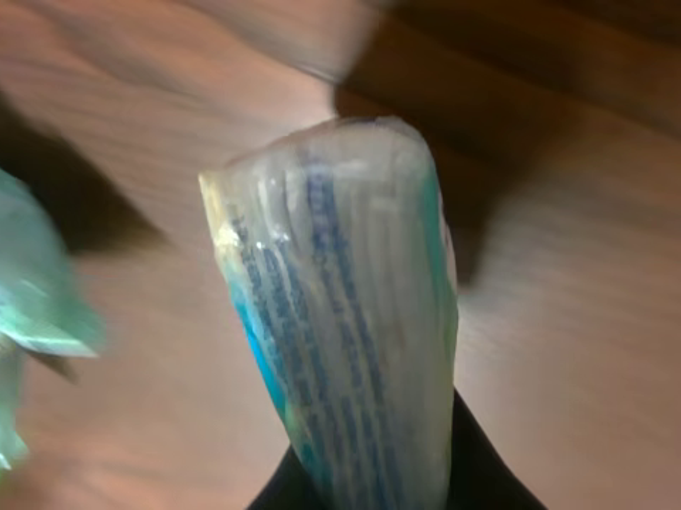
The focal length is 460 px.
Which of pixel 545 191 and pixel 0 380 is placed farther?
pixel 0 380

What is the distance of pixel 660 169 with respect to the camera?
0.091 metres

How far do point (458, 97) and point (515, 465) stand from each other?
0.418 ft

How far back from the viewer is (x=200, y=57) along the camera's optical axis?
0.345ft

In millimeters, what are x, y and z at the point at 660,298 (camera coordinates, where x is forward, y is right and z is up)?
(106, 78, -11)

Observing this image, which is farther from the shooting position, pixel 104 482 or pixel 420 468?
pixel 104 482

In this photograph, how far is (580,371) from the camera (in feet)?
0.410

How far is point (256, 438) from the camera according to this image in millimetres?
186

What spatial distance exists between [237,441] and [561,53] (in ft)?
0.581

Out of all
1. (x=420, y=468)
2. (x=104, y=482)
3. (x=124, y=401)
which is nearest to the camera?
(x=420, y=468)

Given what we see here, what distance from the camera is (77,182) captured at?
0.445 ft

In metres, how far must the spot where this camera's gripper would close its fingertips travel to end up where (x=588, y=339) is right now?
0.065

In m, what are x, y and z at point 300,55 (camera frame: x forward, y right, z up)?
(0.099, -0.008, 0.043)

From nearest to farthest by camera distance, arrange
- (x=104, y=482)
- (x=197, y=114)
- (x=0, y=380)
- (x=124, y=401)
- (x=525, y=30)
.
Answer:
(x=525, y=30) < (x=197, y=114) < (x=0, y=380) < (x=124, y=401) < (x=104, y=482)

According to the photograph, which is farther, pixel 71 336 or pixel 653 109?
pixel 71 336

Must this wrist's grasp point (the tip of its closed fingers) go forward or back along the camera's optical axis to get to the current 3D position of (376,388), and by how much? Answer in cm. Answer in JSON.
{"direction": "back", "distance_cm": 3.3}

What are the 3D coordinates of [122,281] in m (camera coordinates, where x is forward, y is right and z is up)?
(0.154, -0.070, -0.008)

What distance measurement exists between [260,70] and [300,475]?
0.082m

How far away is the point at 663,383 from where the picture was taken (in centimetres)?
12.0

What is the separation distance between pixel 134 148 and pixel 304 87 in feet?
0.168

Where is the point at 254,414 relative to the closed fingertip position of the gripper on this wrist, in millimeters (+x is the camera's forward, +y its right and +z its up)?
(82, -39, -26)

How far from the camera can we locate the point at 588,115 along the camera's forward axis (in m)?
0.089

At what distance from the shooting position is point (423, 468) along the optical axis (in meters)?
0.060

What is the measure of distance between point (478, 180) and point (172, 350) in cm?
12.3

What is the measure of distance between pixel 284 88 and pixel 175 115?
30mm

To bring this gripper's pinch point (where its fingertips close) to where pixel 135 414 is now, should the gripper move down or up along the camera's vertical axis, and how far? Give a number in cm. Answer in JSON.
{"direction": "down", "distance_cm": 3.3}

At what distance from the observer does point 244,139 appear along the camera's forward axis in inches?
4.48
